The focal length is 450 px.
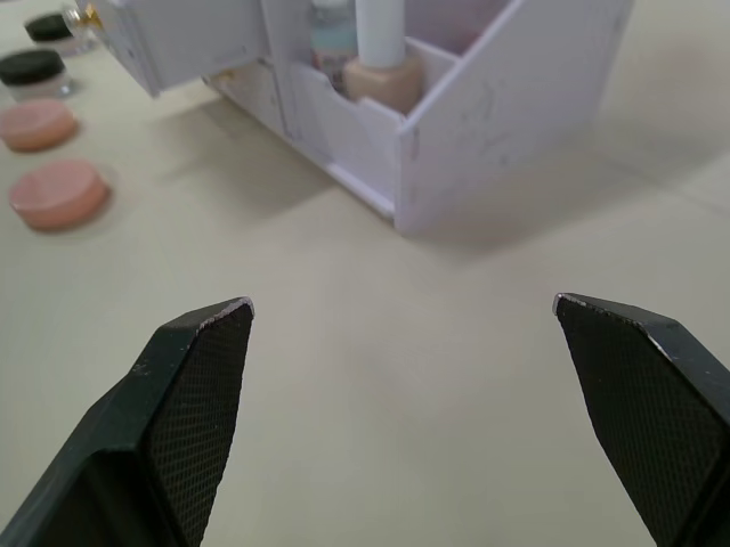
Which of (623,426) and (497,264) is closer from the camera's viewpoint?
(623,426)

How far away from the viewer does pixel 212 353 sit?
0.077m

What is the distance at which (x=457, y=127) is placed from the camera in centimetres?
23.7

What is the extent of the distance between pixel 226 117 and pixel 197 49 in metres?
0.119

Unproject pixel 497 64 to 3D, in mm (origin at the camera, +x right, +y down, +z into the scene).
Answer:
(68, -104, 228)

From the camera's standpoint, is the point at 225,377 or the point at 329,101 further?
the point at 329,101

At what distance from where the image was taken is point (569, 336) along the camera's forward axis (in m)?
0.097

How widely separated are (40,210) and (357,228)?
7.84 inches

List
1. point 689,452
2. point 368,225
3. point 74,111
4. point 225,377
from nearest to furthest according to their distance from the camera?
point 689,452
point 225,377
point 368,225
point 74,111

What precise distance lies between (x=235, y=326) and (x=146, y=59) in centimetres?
21.5

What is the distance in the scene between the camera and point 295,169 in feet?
1.050

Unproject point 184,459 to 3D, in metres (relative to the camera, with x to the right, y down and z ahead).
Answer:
(-0.026, 0.028, 0.064)

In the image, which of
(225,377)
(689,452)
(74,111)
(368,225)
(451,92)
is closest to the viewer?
(689,452)

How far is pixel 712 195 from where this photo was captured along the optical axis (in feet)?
0.919

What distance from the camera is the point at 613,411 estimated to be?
80 millimetres

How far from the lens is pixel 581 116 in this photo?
1.061 ft

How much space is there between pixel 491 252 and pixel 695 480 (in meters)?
0.202

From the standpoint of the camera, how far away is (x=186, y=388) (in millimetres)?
66

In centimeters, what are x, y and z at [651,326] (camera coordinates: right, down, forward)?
(4.7, 1.0, 7.3)

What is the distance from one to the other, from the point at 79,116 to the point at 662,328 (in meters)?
0.458

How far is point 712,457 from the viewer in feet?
0.193

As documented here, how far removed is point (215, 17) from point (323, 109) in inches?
3.01

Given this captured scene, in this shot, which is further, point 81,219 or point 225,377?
point 81,219
